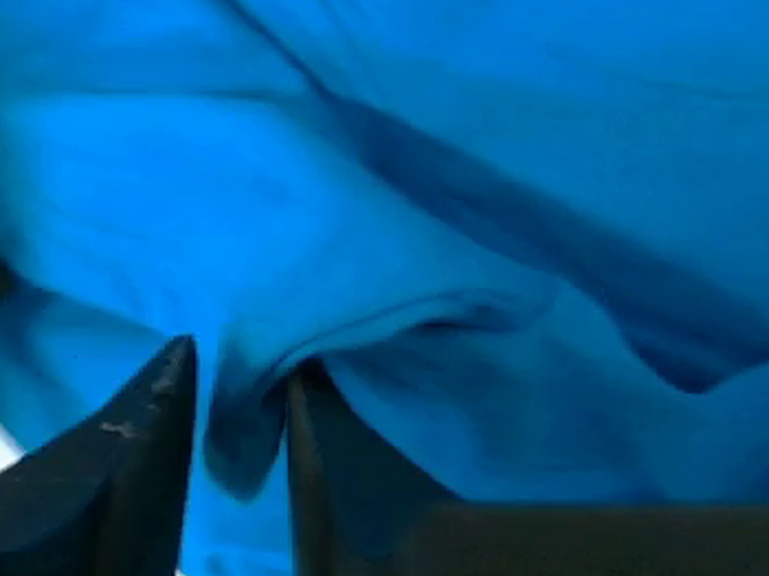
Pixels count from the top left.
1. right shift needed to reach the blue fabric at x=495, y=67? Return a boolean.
true
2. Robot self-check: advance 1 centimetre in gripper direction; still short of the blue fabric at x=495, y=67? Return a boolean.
true
